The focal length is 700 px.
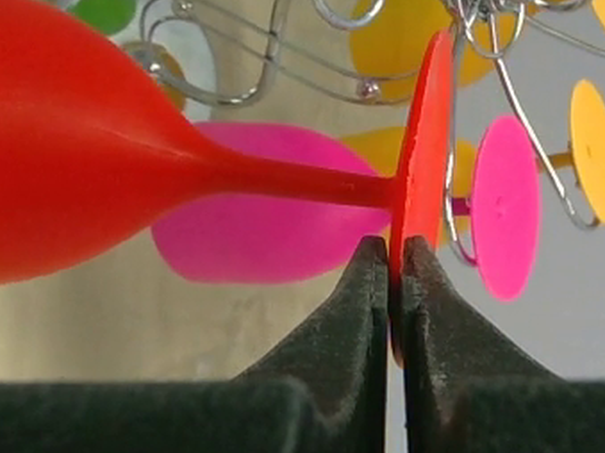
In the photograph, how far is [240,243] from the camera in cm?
32.4

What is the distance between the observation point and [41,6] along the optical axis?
166mm

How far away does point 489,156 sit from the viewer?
0.867 ft

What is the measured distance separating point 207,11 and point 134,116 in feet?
1.490

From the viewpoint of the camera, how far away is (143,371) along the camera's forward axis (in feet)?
1.837

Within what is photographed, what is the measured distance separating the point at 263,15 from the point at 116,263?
0.252 meters

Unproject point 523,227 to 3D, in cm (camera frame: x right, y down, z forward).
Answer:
(9.5, 0.1, 29.3)

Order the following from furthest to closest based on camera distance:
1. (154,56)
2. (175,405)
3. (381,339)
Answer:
(154,56) > (381,339) > (175,405)

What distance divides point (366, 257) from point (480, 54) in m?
0.212

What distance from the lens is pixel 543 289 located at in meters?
0.651

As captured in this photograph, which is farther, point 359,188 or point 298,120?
point 298,120

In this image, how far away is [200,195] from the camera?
16.4 centimetres

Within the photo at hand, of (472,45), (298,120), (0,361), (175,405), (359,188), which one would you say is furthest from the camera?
(298,120)

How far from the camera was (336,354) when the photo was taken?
8.6 cm

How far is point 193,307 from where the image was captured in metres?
0.589

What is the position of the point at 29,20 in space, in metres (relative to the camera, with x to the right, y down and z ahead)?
(-0.060, -0.046, 0.159)

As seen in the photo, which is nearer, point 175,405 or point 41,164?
point 175,405

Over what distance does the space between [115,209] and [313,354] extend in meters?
0.089

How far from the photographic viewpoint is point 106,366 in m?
0.539

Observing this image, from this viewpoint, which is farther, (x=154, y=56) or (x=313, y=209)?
(x=154, y=56)

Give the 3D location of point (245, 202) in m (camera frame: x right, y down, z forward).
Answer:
(-0.025, -0.011, 0.317)

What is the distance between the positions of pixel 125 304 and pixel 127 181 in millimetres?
405

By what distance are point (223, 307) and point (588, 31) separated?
41.1 centimetres
